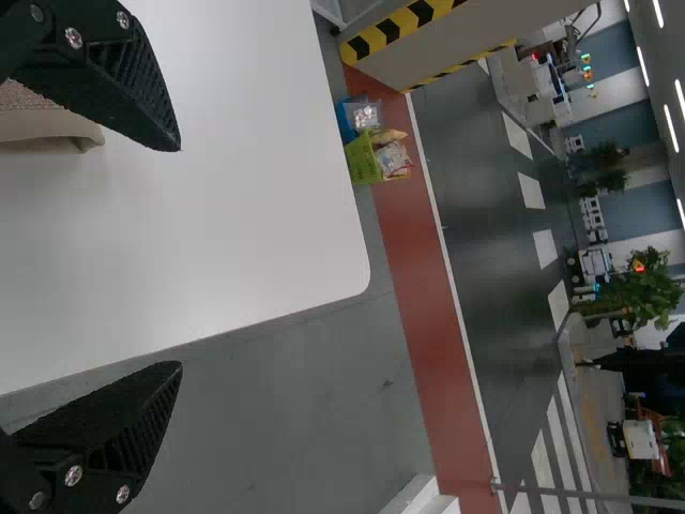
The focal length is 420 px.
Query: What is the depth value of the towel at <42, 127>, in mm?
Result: 251 millimetres
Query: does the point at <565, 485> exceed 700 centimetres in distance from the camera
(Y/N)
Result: N
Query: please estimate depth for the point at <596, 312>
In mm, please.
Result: 7631 millimetres
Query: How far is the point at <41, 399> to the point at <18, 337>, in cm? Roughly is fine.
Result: 92 centimetres
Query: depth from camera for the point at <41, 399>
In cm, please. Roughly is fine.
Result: 94 centimetres
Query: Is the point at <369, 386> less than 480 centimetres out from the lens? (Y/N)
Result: Y
